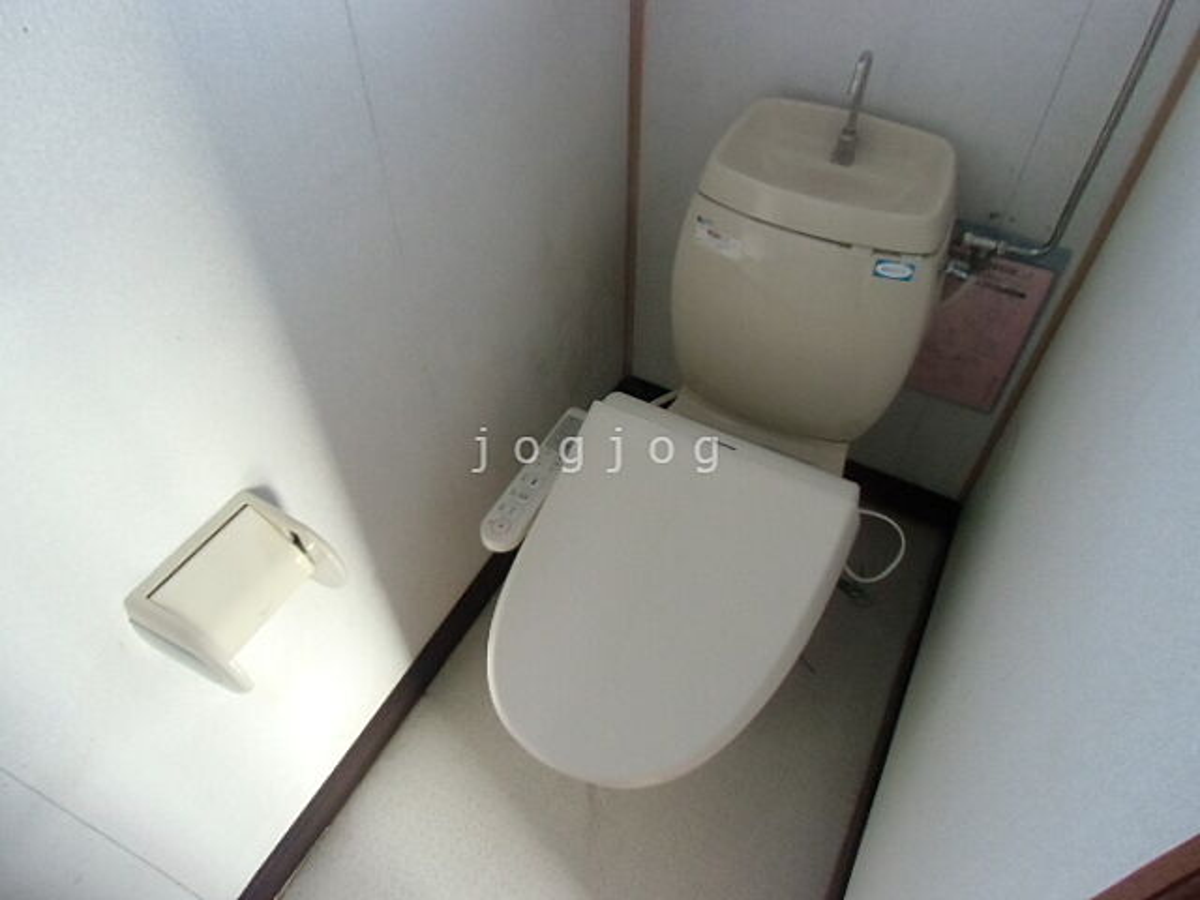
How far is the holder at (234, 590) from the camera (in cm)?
81.2
